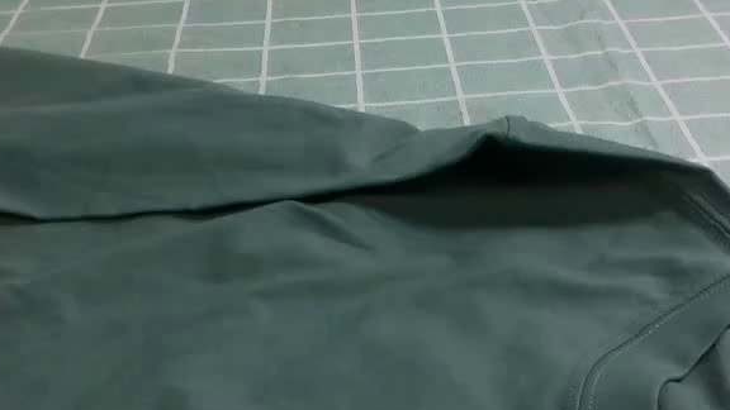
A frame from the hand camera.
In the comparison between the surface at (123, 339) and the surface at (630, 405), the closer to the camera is the surface at (630, 405).
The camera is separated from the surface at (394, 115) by 54 cm.
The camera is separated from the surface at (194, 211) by 47 cm.
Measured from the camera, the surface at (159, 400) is 37 cm away.
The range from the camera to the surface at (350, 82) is 57 cm.
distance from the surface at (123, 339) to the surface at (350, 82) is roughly 22 cm
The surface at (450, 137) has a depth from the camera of 45 cm.
